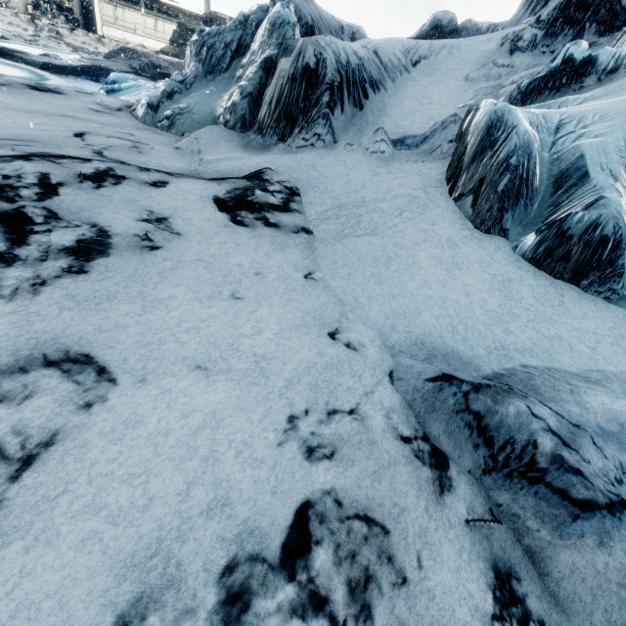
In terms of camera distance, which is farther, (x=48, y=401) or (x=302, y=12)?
(x=302, y=12)

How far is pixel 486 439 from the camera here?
2686 mm

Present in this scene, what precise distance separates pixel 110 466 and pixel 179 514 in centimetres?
58

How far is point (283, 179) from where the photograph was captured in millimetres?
6766

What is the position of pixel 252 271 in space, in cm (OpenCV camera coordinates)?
(-83, -57, 432)

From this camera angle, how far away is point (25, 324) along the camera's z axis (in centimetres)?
270

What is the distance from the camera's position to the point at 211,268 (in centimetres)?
416

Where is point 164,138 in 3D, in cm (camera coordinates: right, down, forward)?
(-457, -539, 966)

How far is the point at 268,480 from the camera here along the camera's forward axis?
218 centimetres

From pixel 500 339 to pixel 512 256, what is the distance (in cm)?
173

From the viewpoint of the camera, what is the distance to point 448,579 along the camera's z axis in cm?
202

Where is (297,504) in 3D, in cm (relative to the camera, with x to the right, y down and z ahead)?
(-10, 127, 208)

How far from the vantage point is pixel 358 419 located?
2.73m

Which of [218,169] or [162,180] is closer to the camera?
[162,180]

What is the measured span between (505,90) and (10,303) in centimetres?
1129

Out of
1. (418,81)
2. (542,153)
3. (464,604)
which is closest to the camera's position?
(464,604)

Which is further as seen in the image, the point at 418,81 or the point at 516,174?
the point at 418,81

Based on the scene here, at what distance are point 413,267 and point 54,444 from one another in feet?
14.4

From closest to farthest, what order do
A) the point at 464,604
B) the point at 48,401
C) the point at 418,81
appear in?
the point at 464,604 < the point at 48,401 < the point at 418,81

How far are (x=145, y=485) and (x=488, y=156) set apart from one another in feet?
20.6

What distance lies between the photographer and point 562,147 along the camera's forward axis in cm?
539

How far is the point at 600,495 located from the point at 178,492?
2917mm

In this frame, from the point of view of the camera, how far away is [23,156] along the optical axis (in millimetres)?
4965
